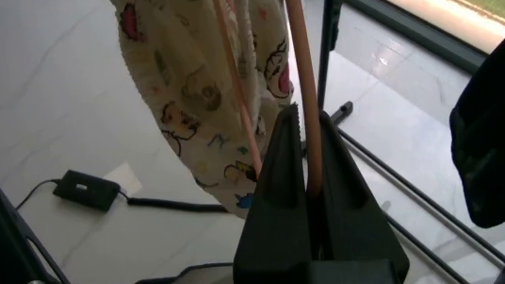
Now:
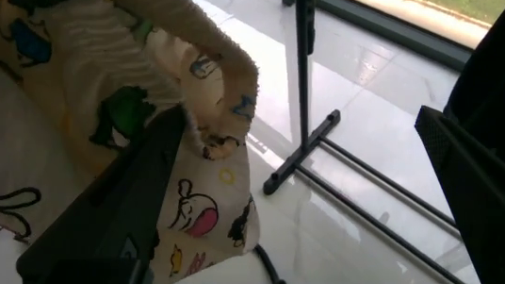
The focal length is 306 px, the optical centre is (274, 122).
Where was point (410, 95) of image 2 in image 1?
[421, 93]
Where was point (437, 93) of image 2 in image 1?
[447, 94]
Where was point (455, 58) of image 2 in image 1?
[469, 61]
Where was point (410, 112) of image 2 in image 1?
[419, 109]
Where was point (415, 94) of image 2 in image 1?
[427, 93]
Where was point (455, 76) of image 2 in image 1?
[466, 79]
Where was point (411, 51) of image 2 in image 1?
[426, 50]
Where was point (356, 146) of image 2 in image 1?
[365, 137]
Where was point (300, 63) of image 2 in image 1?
[321, 59]
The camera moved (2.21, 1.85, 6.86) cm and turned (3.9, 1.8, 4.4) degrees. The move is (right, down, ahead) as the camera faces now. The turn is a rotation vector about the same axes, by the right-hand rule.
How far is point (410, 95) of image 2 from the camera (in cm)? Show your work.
In image 1: (421, 93)
Lens distortion: small
With the camera's turn undone = (421, 93) rotated by (-3.9, -1.8, -4.4) degrees = (407, 104)
Parallax in y = 104 − 95 = 9 px, too small to triangulate
Depth ≈ 84.7 cm
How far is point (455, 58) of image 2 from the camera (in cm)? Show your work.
In image 1: (469, 61)
Lens distortion: small
With the camera's turn undone = (469, 61) rotated by (-3.9, -1.8, -4.4) degrees = (449, 69)
Parallax in y = 69 − 58 = 11 px
Pixels from centre = 69 − 122 = -53 px
Depth = (focal length × move down − pixels from centre × move ahead) / parallax = (306 × 1.85 − (-53) × 6.86) / 11 = (566.1 − (-363.58)) / 11 = 929.68 / 11 = 84.5 cm
